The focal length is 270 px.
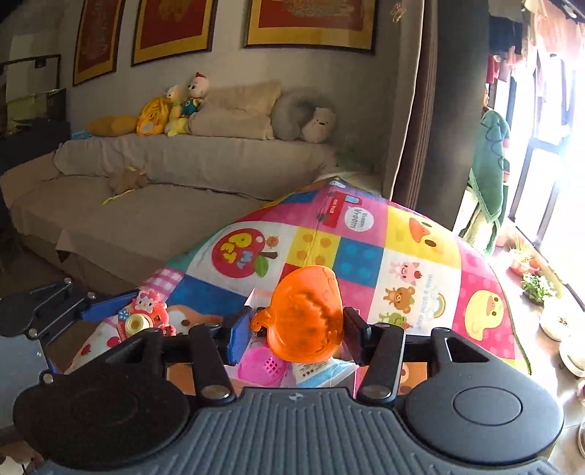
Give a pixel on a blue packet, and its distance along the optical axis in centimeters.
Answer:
[318, 372], 34.7 centimeters

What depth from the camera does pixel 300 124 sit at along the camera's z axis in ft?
4.021

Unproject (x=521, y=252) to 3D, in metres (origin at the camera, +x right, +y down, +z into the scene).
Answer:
(2.133, 0.053, 1.926)

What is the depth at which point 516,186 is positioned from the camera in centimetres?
227.0

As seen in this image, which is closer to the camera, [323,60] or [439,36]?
[439,36]

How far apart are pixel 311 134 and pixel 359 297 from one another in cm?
91.9

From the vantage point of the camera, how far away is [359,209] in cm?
66.8

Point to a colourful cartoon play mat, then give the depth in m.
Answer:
(366, 256), 0.584 m

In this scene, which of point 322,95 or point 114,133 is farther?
point 114,133

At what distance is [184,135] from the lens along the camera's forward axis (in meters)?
1.292

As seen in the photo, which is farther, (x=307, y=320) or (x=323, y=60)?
(x=323, y=60)

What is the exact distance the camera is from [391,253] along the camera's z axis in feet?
1.918

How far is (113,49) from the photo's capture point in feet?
4.287

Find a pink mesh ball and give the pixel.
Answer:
(261,365)

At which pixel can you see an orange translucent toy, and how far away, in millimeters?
(305, 314), 127 millimeters

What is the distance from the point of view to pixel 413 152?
769 millimetres

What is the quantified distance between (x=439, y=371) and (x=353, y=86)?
1.407 m

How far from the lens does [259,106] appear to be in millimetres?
1237

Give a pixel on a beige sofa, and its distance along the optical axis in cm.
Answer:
(164,182), 140.4 cm

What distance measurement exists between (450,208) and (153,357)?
3.995 feet

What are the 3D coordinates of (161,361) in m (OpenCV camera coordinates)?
(-0.040, 0.034, 0.069)

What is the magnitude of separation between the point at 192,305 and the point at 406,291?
1.471 ft
